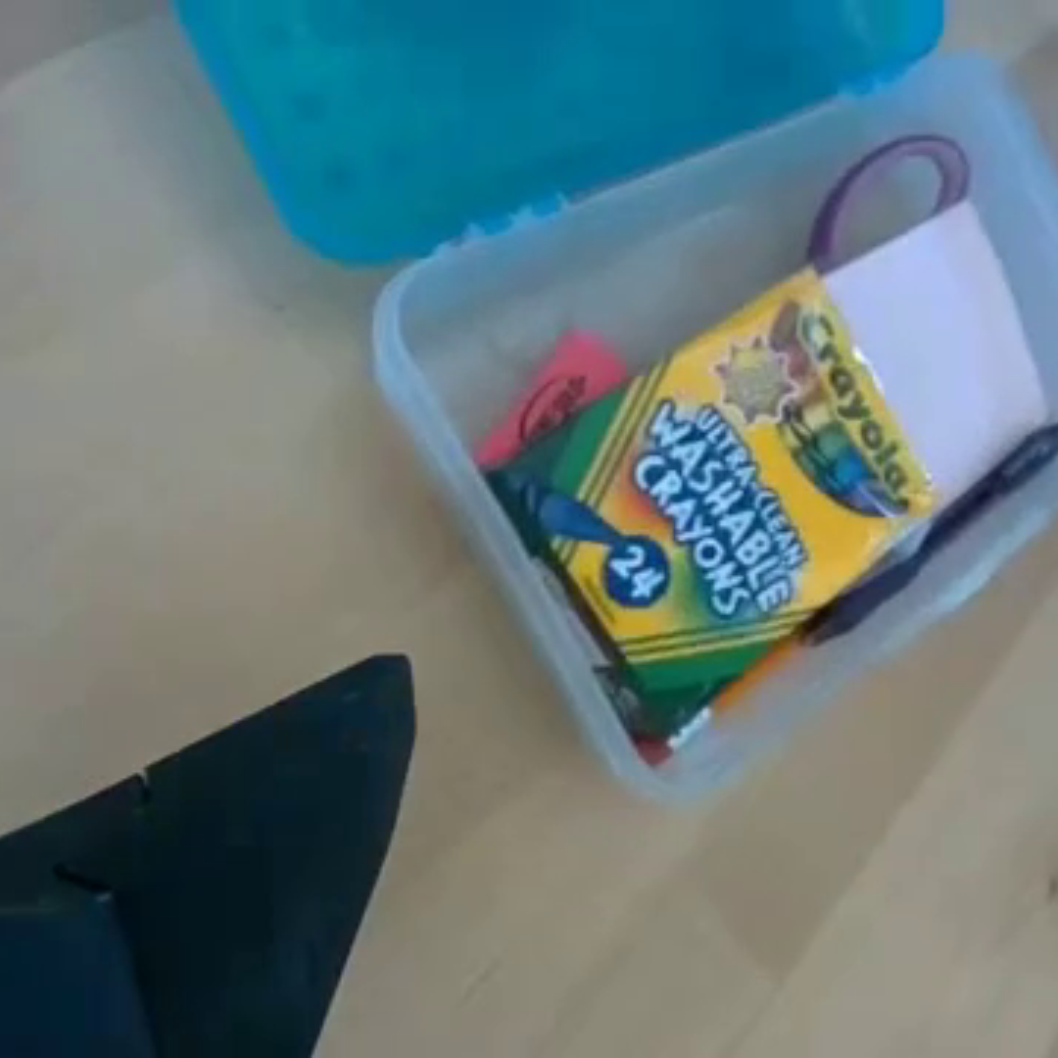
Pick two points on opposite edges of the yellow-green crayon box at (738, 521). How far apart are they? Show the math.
Real size ≈ 6.8 cm
Opposite edges: (644, 374), (803, 622)
Size in pixels = √((803 - 644)² + (622 - 374)²) = 295 px
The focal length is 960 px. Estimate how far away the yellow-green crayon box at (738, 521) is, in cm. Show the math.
Depth = focal length × real size / size in pixels = 960 × 6.8 / 295 = 22.1 cm
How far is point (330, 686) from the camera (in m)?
0.094
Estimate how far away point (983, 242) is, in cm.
29.0
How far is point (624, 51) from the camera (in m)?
0.260
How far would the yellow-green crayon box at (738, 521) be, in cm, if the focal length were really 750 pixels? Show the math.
Depth = focal length × real size / size in pixels = 750 × 6.8 / 295 = 17.3 cm
